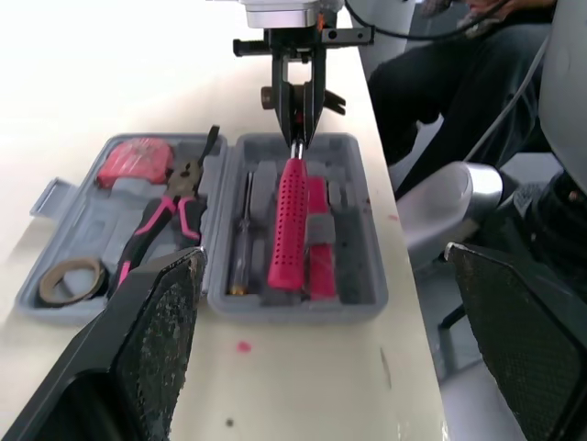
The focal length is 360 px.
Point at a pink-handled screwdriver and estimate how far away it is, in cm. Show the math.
Pixel: (286, 270)
Edge pixels: (276, 215), (306, 216)
Apparent size = √((306 − 276)² + (216 − 215)²) = 30 px
True size ≈ 2.0 cm
Distance from the camera = focal length × true size ÷ apparent size = 360 × 2.0 ÷ 30 = 24.0 cm
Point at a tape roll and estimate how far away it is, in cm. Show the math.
Pixel: (53, 276)
Edge pixels: (39, 293), (104, 270)
Apparent size = √((104 − 39)² + (293 − 270)²) = 69 px
True size ≈ 4.4 cm
Distance from the camera = focal length × true size ÷ apparent size = 360 × 4.4 ÷ 69 = 23.0 cm
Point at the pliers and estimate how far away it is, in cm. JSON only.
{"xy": [180, 201], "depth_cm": 28.9}
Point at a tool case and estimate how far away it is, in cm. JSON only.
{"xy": [96, 220], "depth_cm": 29.4}
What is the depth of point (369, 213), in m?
0.282
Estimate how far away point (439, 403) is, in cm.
20.8
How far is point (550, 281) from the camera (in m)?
0.071
